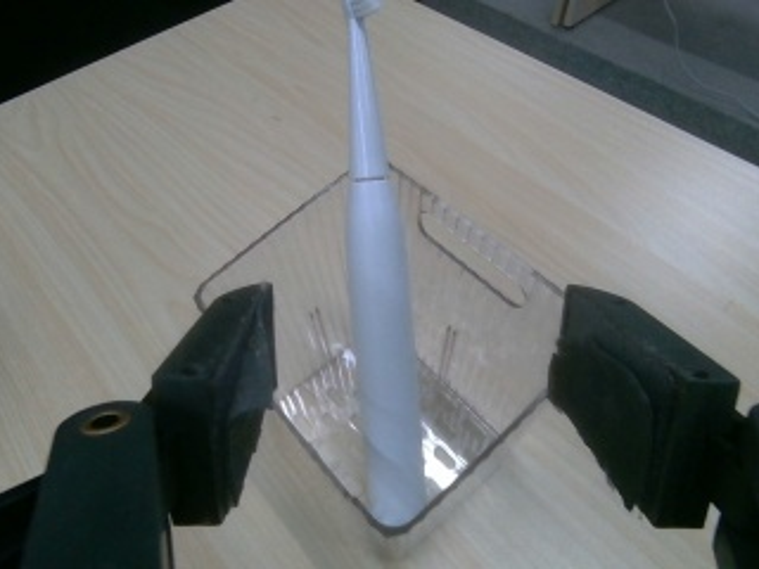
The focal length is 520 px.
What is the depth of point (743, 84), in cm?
125.6
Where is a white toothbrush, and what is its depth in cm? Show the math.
Position in the image: (378, 285)
Edge pixels: (347, 265), (407, 259)
Size in pixels = √((407 − 347)² + (265 − 259)²) = 60 px
True size ≈ 2.2 cm
Distance = focal length × true size / size in pixels = 520 × 2.2 / 60 = 19.1 cm
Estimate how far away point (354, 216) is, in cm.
19.0
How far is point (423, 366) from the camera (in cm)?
27.7
